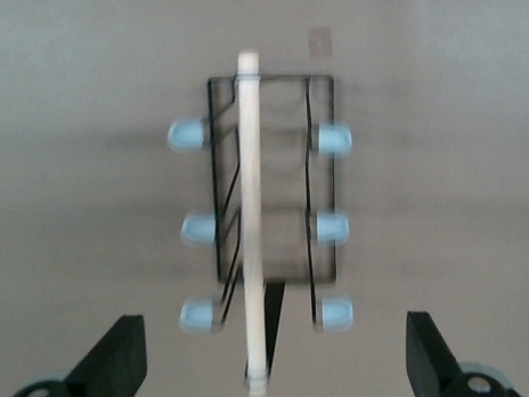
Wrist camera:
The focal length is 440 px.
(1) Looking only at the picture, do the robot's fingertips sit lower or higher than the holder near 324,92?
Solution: lower
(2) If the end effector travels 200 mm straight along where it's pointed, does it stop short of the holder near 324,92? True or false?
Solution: true
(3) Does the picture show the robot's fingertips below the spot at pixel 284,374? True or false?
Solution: false
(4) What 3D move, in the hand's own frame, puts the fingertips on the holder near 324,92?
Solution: right 0.029 m; up 0.100 m; forward 0.310 m
